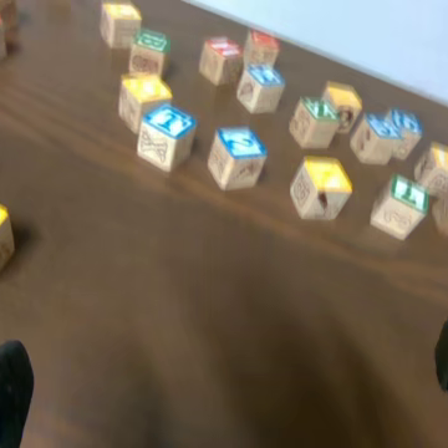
Relative to the hand, does the yellow cube seen at <339, 95> fall on the left or right?
right

Work out how far the gripper fingertips are from the pineapple-marked cube seen at <237, 157>. Measure in centimeters. Just the number.
19.7

how far forward along the gripper's axis is the yellow cube seen at <339, 95> relative to the finger tips
Measure in centimeters. Just the number.
32.8

To aim at the yellow cube seen at <339, 95>, must I shift up or down in what my camera sees?
up

